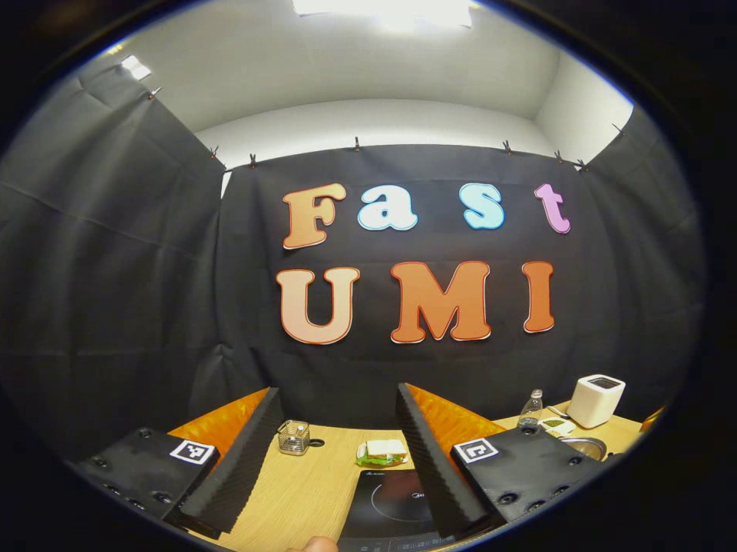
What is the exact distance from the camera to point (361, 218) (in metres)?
0.939

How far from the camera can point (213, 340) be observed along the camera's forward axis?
2.533ft

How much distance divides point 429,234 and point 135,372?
3.576ft

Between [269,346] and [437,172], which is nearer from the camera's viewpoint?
[269,346]

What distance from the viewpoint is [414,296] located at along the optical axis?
32.90 inches

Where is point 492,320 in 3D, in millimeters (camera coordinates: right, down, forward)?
(455, 179, 799)

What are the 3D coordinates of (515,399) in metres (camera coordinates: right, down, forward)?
(0.597, 0.527, 0.714)

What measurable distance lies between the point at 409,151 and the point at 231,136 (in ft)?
5.096

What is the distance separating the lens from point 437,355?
79.0cm

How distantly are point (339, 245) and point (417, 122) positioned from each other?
1.159 metres

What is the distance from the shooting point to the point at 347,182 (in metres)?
0.995

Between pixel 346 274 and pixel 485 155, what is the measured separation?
3.101 ft

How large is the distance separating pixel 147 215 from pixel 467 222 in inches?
43.89

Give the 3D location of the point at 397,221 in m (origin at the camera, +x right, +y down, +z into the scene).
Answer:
(0.114, -0.235, 0.920)

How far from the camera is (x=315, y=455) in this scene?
0.485 m

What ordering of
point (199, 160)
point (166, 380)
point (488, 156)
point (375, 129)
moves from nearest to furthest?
point (166, 380)
point (199, 160)
point (488, 156)
point (375, 129)

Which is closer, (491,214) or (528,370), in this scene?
(528,370)

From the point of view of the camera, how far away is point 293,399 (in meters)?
0.800

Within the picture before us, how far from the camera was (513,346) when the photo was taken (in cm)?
77.1

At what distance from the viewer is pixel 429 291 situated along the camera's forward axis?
2.738ft

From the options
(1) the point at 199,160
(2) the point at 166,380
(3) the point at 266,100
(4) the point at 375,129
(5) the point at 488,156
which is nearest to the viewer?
(2) the point at 166,380

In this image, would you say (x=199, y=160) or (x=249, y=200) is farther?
(x=249, y=200)

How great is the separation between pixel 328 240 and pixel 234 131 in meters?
1.676
